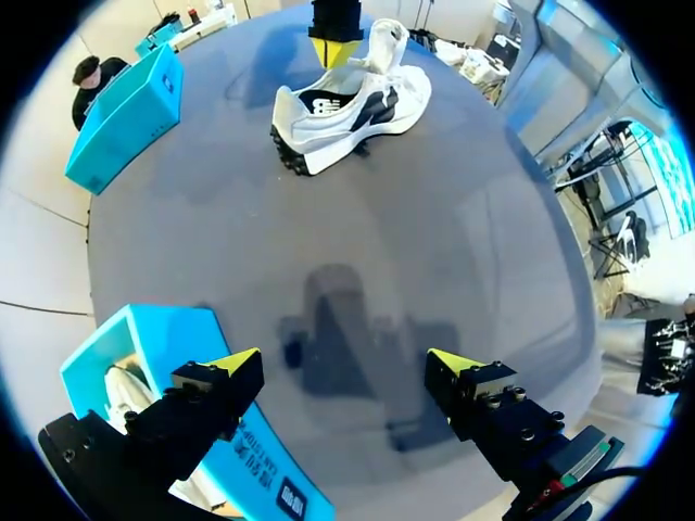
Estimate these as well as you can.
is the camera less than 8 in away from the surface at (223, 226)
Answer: nope
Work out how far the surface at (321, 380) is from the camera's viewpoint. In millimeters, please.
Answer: Somewhere near 249 mm.
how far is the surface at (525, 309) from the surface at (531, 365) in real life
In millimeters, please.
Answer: Around 96 mm.
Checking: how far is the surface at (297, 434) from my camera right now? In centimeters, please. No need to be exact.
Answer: 23 cm.
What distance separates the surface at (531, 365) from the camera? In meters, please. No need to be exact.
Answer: Maybe 0.25 m.
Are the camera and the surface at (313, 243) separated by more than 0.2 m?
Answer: yep
